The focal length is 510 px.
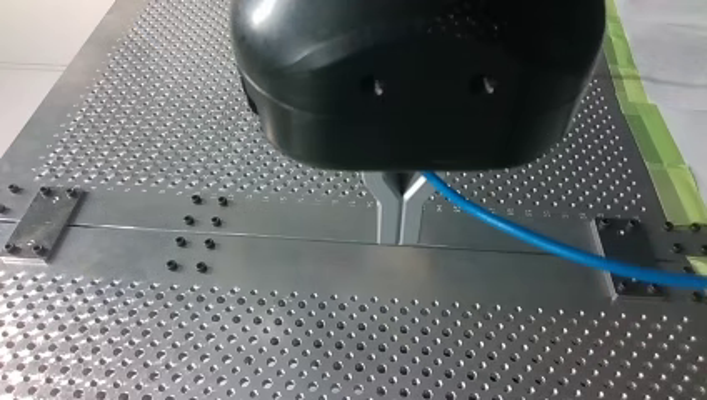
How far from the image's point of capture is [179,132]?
2.137 ft

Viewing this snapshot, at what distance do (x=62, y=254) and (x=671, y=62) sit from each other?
0.87 m

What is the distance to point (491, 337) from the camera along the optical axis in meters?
0.48

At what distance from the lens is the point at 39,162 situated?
24.09 inches

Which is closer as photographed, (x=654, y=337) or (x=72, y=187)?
(x=654, y=337)

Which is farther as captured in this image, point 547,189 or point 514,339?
point 547,189

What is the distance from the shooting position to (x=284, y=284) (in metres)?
0.51

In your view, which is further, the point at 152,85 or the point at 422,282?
the point at 152,85

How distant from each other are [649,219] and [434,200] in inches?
9.42

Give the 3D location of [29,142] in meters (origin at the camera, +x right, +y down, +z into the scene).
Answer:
(-0.412, -0.092, 0.634)

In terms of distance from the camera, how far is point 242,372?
0.45 m

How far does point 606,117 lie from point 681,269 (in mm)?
242

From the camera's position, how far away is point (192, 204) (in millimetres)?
574

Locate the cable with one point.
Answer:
[534, 242]

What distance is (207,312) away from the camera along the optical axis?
0.49 metres

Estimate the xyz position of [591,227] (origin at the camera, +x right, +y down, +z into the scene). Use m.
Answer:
(0.255, 0.013, 0.560)

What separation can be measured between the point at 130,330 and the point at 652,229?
55.0cm

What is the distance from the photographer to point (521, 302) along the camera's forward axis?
0.50 metres
